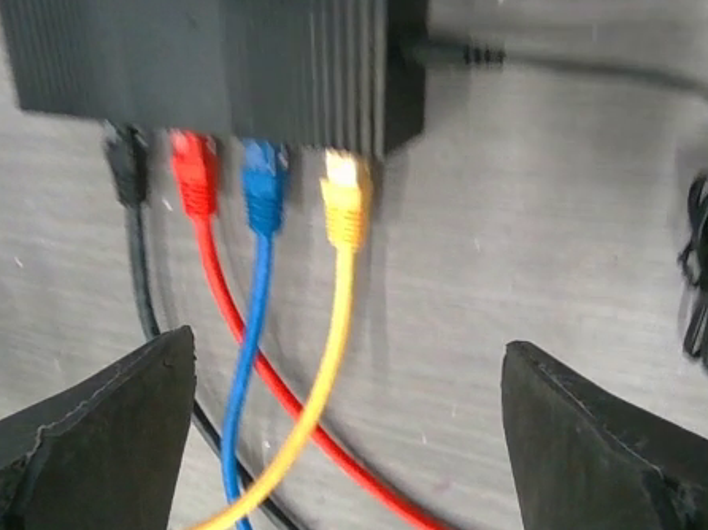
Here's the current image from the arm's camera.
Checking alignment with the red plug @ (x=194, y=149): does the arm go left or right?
Left.
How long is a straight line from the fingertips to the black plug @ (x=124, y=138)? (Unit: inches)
5.1 in.
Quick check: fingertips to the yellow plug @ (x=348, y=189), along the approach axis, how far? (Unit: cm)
6.8 cm.
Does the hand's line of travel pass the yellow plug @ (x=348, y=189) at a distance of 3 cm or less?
Yes.
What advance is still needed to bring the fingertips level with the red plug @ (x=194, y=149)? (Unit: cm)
9.1 cm.
